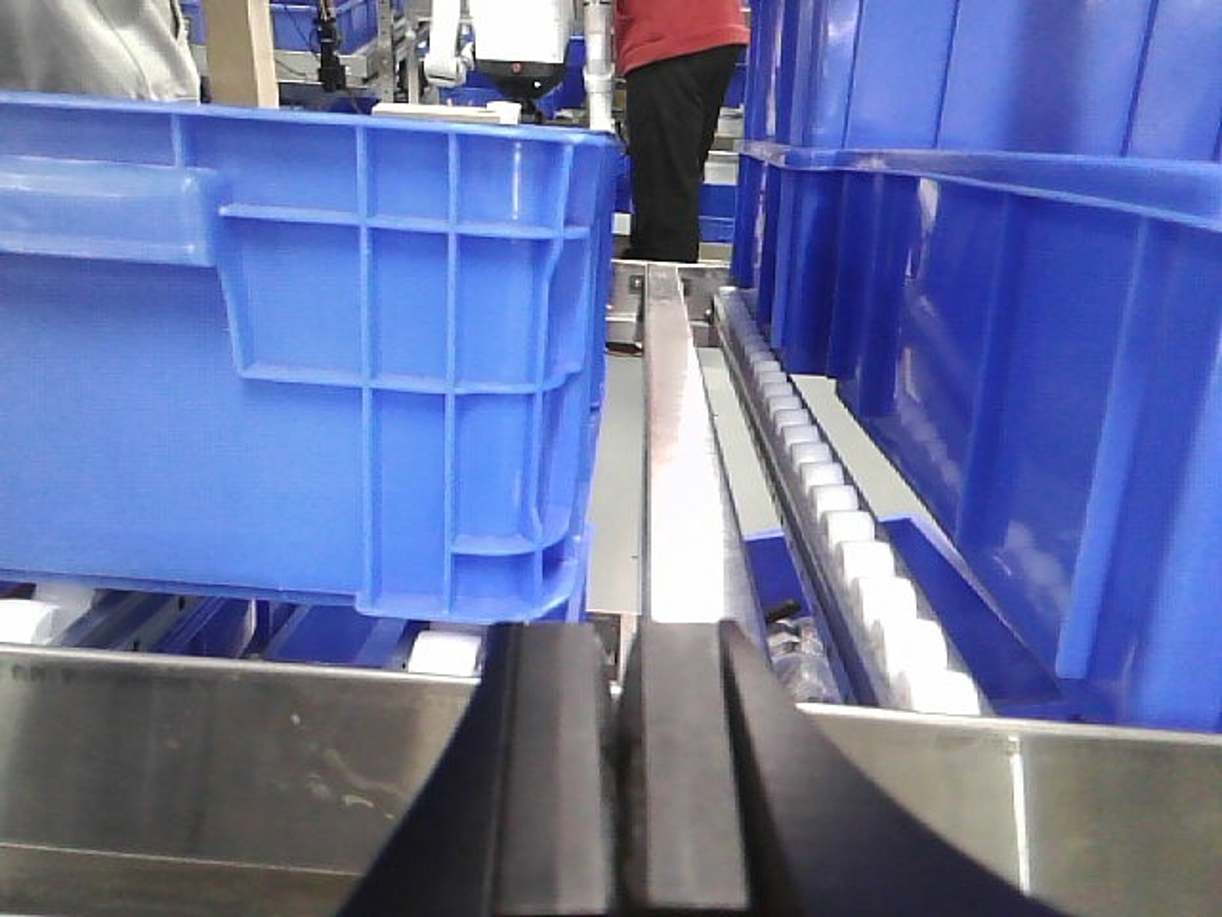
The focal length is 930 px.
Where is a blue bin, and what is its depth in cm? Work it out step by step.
Position in the image: (306, 344)
Opposite edges: (279, 601), (310, 115)
Span in pixels = √((310 - 279)² + (601 - 115)²) = 487 px
Real span ≈ 16.2 cm
Distance from the camera = focal length × real span / span in pixels = 930 × 16.2 / 487 = 30.9 cm
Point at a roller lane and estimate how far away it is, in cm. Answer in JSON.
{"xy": [841, 545], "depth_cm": 42.1}
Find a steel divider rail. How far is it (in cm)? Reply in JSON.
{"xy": [673, 459], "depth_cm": 48.7}
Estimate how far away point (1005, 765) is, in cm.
25.9
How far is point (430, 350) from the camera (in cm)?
29.2
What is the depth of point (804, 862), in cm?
6.7
